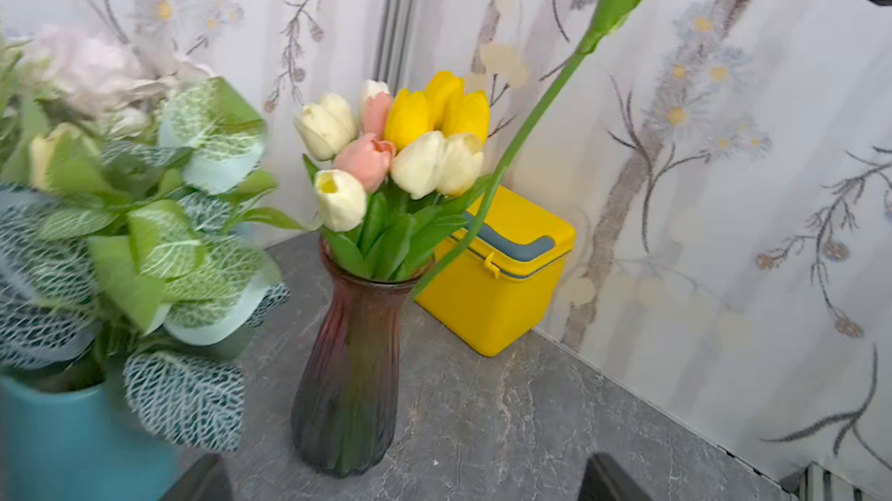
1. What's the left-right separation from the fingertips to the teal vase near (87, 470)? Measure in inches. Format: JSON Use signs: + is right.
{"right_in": -6.3}
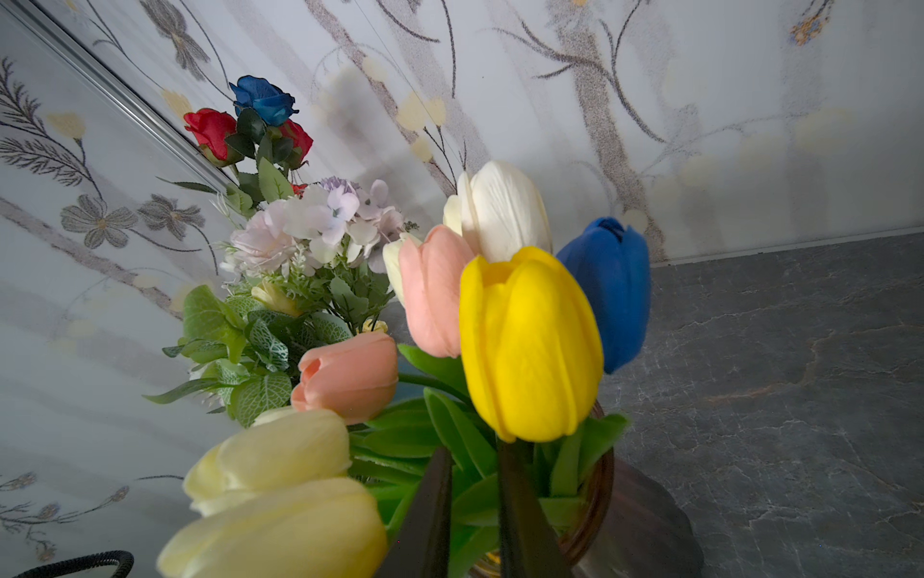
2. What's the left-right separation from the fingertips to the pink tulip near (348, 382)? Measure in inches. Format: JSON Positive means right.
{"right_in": -2.1}
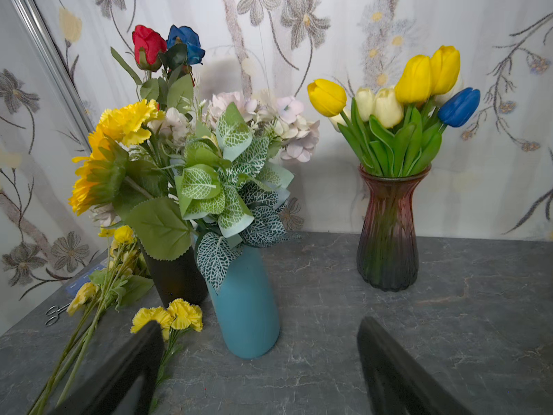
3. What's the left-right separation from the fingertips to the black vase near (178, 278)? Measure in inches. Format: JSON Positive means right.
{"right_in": -5.7}
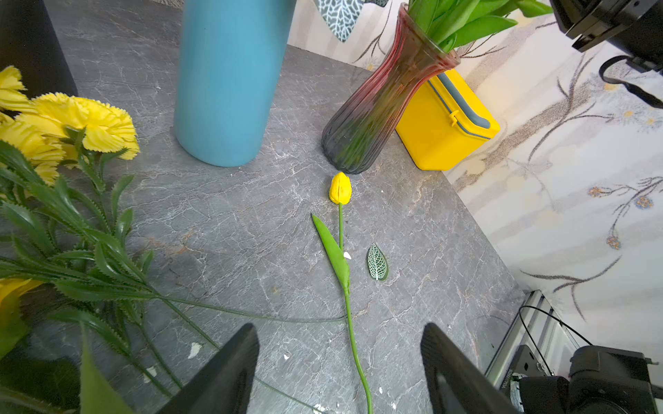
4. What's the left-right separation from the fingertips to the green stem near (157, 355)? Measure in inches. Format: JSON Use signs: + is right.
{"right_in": -5.4}
